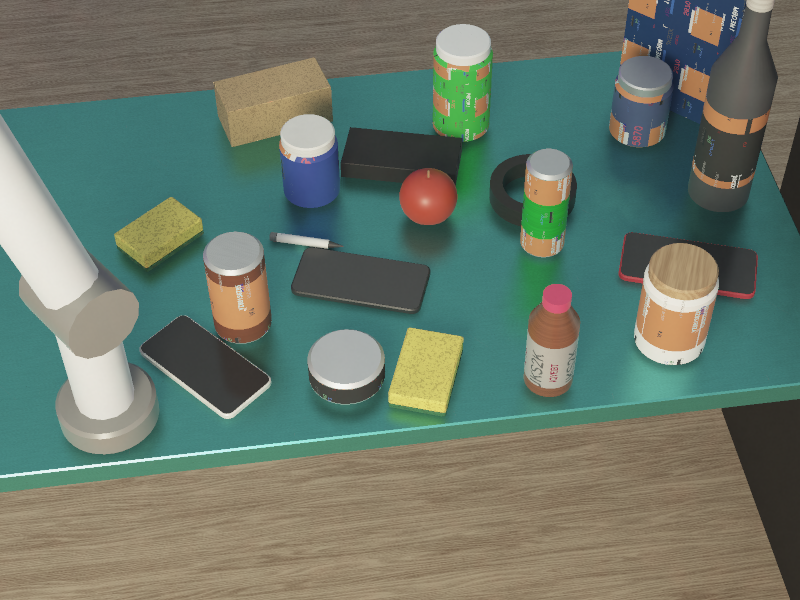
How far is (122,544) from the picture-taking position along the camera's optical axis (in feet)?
8.050

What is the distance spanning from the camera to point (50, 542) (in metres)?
2.458

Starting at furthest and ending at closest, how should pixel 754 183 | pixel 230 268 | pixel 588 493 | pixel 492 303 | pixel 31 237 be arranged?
pixel 588 493
pixel 754 183
pixel 492 303
pixel 230 268
pixel 31 237

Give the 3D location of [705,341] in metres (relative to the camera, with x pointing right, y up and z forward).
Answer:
(0.342, -0.046, 1.570)

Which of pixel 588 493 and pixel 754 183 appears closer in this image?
pixel 754 183

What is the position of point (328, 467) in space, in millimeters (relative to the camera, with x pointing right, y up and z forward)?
(-130, -305, 2558)

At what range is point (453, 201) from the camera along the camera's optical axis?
169.0 centimetres

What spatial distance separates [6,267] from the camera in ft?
5.507

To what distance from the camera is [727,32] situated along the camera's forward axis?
1717mm

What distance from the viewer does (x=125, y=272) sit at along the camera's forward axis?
1671mm

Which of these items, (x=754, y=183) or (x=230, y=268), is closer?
(x=230, y=268)

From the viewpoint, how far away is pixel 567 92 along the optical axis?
74.14 inches

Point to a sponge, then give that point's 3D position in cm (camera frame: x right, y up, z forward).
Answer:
(159,234), at (-28.7, 7.8, 167.6)

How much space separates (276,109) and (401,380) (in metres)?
0.456

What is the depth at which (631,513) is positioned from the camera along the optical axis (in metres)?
2.487

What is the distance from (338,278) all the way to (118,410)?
31.5 cm

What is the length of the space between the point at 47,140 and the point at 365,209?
0.437 metres

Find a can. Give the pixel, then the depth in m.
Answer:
(346, 366), 1.528 m

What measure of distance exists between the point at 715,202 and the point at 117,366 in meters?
0.756
